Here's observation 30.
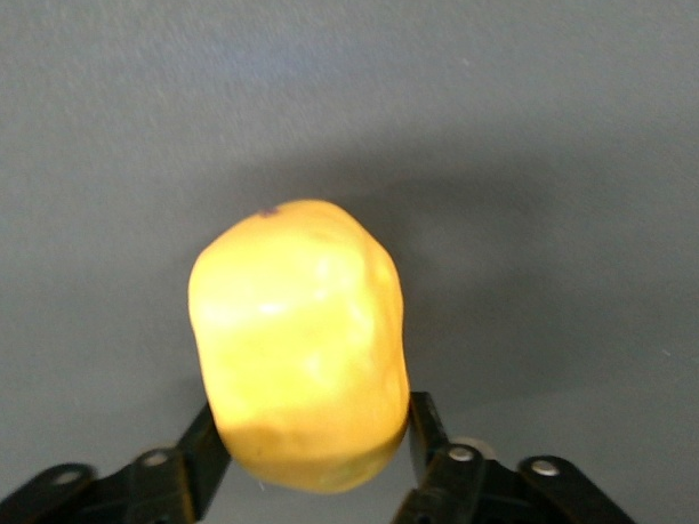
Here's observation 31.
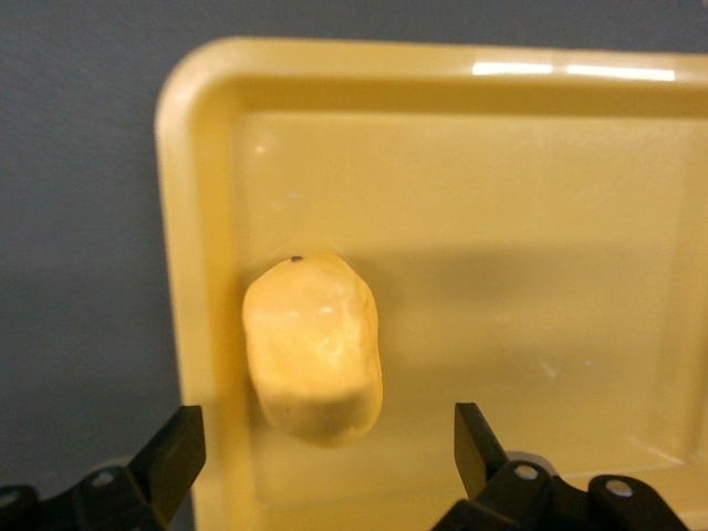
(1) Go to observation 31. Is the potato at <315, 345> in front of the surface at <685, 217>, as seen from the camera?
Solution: Yes.
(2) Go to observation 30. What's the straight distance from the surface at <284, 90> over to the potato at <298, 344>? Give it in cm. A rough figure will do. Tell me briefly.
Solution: Just about 7 cm.
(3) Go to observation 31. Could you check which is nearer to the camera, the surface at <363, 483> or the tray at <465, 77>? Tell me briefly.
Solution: The tray at <465, 77>, it seems.
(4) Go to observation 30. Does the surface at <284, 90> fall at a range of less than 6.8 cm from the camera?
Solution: No.
